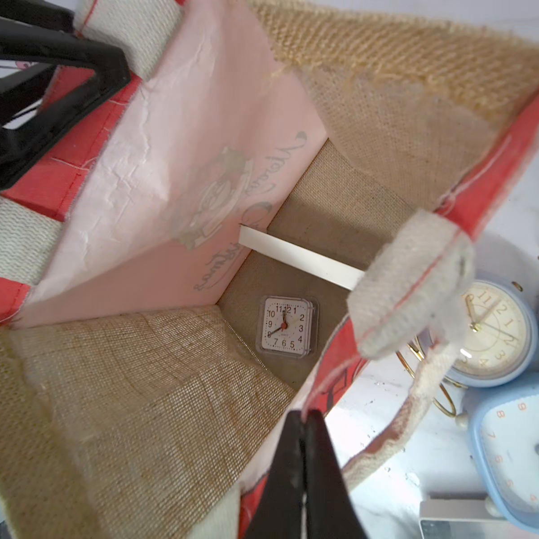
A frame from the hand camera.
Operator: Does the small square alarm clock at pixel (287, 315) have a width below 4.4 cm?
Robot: no
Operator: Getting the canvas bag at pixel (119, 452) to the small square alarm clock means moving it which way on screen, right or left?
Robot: right
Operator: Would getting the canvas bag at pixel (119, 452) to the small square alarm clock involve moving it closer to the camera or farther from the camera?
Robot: farther
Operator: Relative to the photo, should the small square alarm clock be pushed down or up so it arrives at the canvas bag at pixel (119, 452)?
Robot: down
